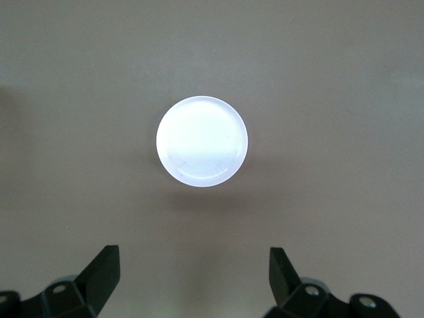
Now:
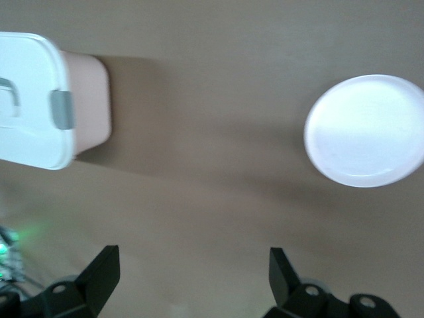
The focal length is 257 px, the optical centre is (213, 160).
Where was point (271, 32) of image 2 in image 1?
[116, 62]
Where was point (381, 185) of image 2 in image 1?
[224, 183]
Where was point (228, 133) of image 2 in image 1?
[89, 154]
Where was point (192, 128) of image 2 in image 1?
[52, 153]
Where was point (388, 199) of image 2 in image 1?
[232, 193]
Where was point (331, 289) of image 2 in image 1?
[205, 281]
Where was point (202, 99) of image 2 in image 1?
[59, 123]
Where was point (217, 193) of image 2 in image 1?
[87, 214]
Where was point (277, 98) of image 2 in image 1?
[130, 118]
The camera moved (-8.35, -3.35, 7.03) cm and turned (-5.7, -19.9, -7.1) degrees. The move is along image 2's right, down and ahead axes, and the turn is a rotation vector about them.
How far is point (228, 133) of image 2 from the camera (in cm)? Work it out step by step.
Match in image 1: (89, 154)
Lens distortion: small
Without the rotation = (89, 154) rotated by (5.7, 19.9, 7.1) degrees = (189, 121)
Shift in x = 189 - 228 = -39 px
Pixels from centre = 189 - 213 = -24 px
Depth = (focal length * move right - pixels from centre * move ahead) / shift = (257 * (-8.35) - (-24) * 7.03) / (-39) = (-2145.95 - (-168.72)) / (-39) = -1977.23 / (-39) = 50.7 cm
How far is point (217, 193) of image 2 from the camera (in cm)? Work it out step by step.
Match in image 1: (87, 214)
Lens distortion: small
Without the rotation = (87, 214) rotated by (5.7, 19.9, 7.1) degrees = (182, 175)
Shift in x = 182 - 217 = -35 px
Pixels from centre = 182 - 213 = -31 px
Depth = (focal length * move right - pixels from centre * move ahead) / shift = (257 * (-8.35) - (-31) * 7.03) / (-35) = (-2145.95 - (-217.93)) / (-35) = -1928.02 / (-35) = 55.1 cm
